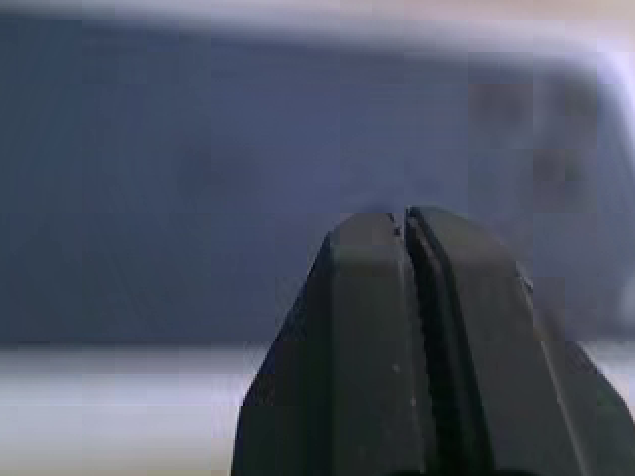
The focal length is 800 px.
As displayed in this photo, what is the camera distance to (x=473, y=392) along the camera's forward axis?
2.50 inches

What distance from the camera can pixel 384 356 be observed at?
0.218 feet

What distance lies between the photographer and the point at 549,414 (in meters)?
0.062

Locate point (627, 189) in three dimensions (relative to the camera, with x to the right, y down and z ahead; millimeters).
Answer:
(75, -12, 191)

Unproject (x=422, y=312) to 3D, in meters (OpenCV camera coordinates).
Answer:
(0.010, 0.007, 0.074)

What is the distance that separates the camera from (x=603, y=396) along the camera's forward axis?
0.215 feet

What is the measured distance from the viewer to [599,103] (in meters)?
0.203

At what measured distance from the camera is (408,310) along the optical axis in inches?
2.83

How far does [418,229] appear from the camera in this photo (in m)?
0.083

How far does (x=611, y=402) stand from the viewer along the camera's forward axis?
0.065 metres

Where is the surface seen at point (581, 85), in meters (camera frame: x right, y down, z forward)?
(0.070, -0.040, 0.205)

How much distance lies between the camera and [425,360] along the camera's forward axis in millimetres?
70
